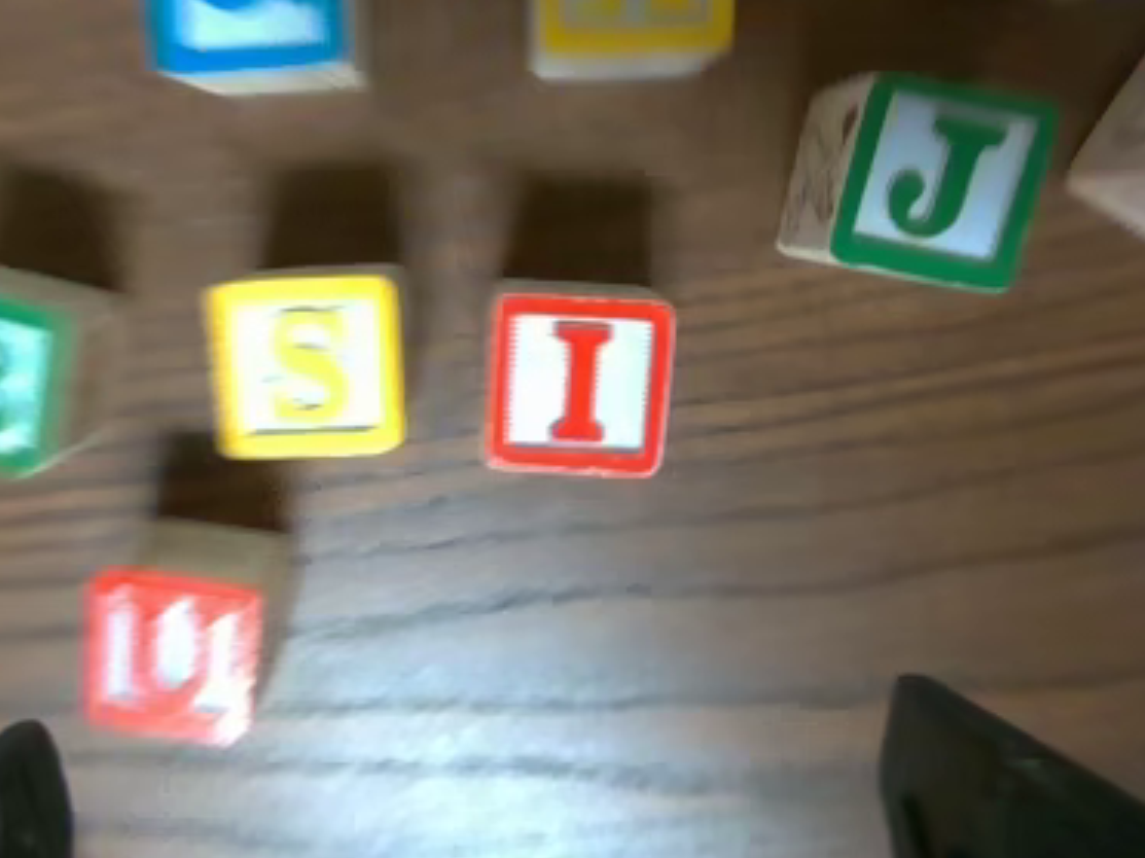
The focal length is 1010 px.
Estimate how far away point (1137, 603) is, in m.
0.20
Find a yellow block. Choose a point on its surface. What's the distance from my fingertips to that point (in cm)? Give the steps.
Where the fingertips would meet: pixel (442, 791), depth: about 9.5 cm
Yellow block: pixel (307, 334), depth: about 16.8 cm
Ahead = object depth - fingertip depth = 16.8 - 9.5 = 7.3 cm
Right of the fingertips: about -2.3 cm
Down from the fingertips: about -5.0 cm
Straight-line distance = sqrt(ahead^2 + right^2 + down^2) = sqrt(7.3^2 + (-2.3)^2 + (-5.0)^2) = 9.1 cm
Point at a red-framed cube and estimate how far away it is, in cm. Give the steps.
Pixel: (581, 365)
Edge pixels: (574, 475), (586, 287)
Apparent size = sqrt((586 - 574)^2 + (475 - 287)^2) = 188 px
True size: about 3.2 cm
Distance from the camera = focal length * true size / apparent size = 1010 * 3.2 / 188 = 17.2 cm
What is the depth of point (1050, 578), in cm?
20.0
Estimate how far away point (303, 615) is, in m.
0.21
